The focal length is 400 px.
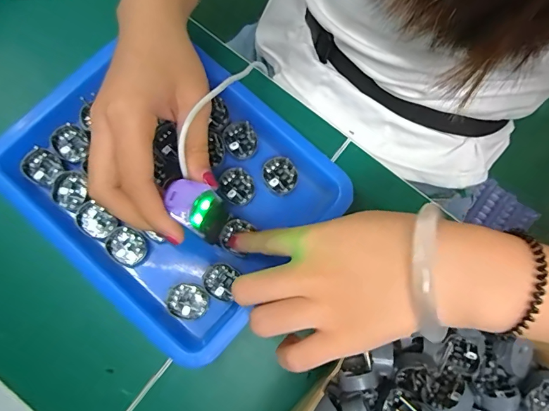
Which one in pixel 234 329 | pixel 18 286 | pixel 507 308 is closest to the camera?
pixel 507 308

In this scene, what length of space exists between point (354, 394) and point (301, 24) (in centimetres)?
31.3

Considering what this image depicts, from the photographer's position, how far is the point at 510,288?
178 mm

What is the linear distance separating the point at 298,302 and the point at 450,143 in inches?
9.06

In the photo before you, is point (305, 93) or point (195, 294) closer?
point (195, 294)

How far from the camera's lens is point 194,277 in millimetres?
291

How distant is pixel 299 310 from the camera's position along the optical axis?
21.4cm

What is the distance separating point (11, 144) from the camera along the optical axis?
0.956 ft

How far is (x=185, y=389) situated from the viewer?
0.945ft

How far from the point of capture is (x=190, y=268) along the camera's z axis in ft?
0.962

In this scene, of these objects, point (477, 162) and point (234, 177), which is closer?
point (234, 177)

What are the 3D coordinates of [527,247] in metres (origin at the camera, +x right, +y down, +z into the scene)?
(0.115, 0.019, 0.182)

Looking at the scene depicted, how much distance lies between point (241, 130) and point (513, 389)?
0.258m

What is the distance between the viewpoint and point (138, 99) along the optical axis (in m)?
0.213

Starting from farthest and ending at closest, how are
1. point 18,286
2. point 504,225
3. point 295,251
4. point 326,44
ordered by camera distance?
point 504,225 > point 326,44 > point 18,286 > point 295,251

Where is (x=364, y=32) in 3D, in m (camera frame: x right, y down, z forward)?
(0.063, -0.122, 0.282)

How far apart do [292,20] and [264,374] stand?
0.313 m

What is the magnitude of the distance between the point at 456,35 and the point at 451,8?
12 mm

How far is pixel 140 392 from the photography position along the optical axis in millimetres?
283

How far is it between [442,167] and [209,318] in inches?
9.53

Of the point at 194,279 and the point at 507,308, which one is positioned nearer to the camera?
the point at 507,308

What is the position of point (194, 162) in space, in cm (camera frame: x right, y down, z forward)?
(-4.7, -2.6, 23.9)

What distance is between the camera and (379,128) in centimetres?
34.9
